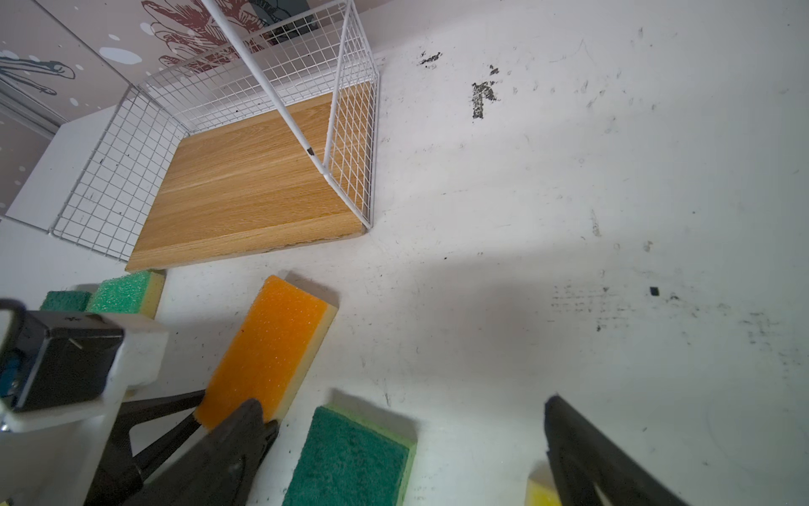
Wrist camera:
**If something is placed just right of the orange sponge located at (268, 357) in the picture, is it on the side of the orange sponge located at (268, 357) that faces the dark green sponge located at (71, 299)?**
No.

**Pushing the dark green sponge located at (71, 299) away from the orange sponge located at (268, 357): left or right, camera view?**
Left.

